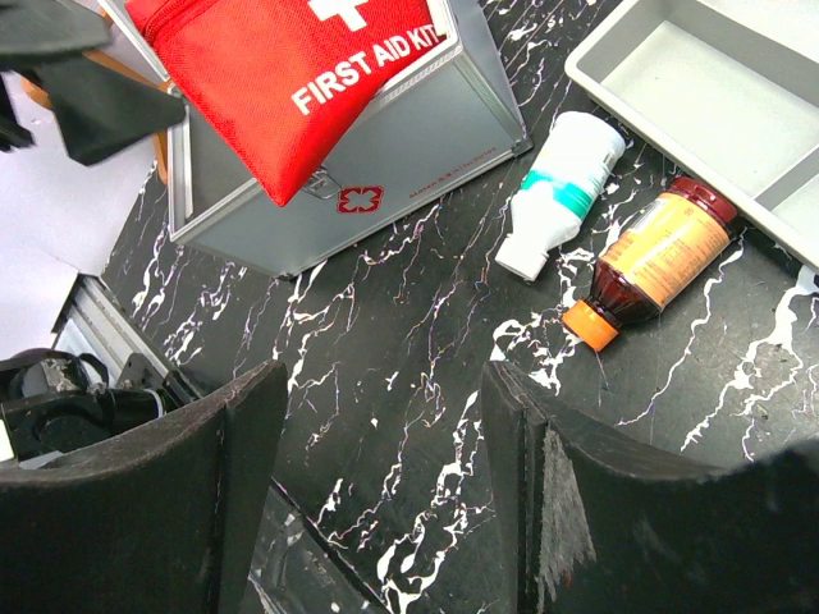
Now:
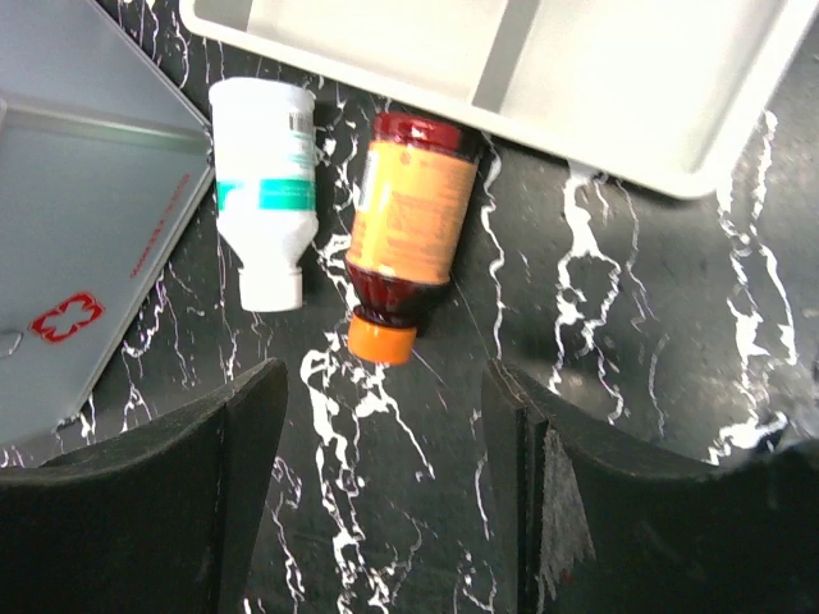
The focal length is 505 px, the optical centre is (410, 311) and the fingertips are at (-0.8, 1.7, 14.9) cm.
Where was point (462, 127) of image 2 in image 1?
[739, 211]
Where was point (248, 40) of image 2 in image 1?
[606, 95]
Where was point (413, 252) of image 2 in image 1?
[657, 274]
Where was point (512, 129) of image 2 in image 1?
[776, 228]
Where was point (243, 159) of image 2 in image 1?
[562, 163]
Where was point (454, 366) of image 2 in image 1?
[624, 379]
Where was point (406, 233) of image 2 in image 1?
[660, 259]
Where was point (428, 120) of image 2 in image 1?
[717, 195]
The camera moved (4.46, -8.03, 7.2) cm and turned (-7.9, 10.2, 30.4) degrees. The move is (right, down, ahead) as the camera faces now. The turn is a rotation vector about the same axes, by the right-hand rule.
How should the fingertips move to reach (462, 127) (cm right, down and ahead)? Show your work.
Same point in image 1: (739, 211)
Lens distortion: small
With the camera's turn undone = (739, 211) rotated by (7.9, -10.2, -30.4) degrees = (534, 22)
Disparity in y = 22 − 127 = -105 px
Pixels from centre = 22 − 311 = -289 px
Depth = (focal length × move down − pixels from centre × move ahead) / disparity = (505 × (-8.03) − (-289) × 7.2) / (-105) = (-4055.15 − (-2080.8)) / (-105) = -1974.35 / (-105) = 18.8 cm
Right of the camera = (x − centre x) × depth / focal length = (462 − 410) × 18.8 / 505 = 1.9 cm
Down from the camera = (y − centre y) × depth / focal length = (127 − 311) × 18.8 / 505 = -6.8 cm
Offset = (right, down, depth) − fingertips = (1.9, -6.8, 18.8) − (-0.8, 1.7, 14.9) = (2.7, -8.5, 3.9) cm
Is that point where the fingertips would close? no
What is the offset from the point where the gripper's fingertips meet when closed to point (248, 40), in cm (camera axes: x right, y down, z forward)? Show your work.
Same point in image 1: (606, 95)
Lens distortion: small
With the camera's turn undone = (606, 95) rotated by (7.9, -10.2, -30.4) degrees = (365, -33)
Disparity in x = 365 − 248 = 117 px
Pixels from centre = 365 − 410 = -45 px
Depth = (focal length × move right − pixels from centre × move ahead) / disparity = (505 × 4.46 − (-45) × 7.2) / 117 = (2252.3 − (-324)) / 117 = 2576.3 / 117 = 22.0 cm
Right of the camera ≈ -7.1 cm
Down from the camera ≈ -12.0 cm
Offset = (right, down, depth) − fingertips = (-7.1, -12.0, 22.0) − (-0.8, 1.7, 14.9) = (-6.3, -13.7, 7.1) cm
Is that point where the fingertips would close? no
